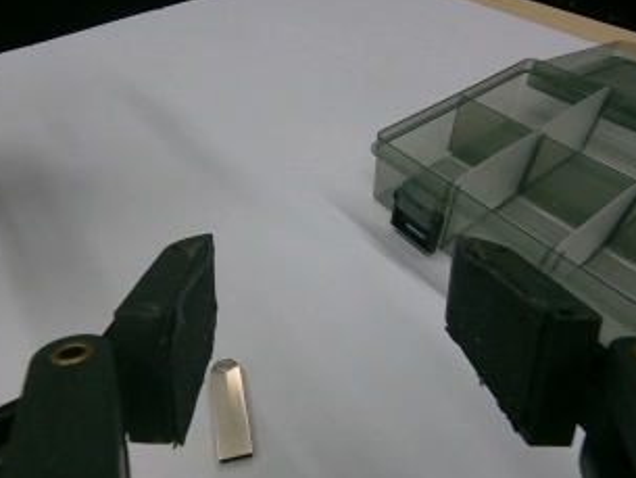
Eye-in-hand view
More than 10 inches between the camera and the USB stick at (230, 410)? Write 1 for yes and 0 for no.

0

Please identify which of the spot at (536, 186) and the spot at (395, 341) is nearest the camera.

The spot at (395, 341)

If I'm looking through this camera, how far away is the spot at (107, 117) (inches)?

12.3 inches

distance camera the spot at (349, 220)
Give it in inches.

9.5 inches

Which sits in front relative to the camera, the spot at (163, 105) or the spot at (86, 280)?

The spot at (86, 280)

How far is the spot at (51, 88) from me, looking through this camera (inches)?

13.5 inches

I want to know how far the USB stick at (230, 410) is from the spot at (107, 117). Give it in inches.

9.3 inches

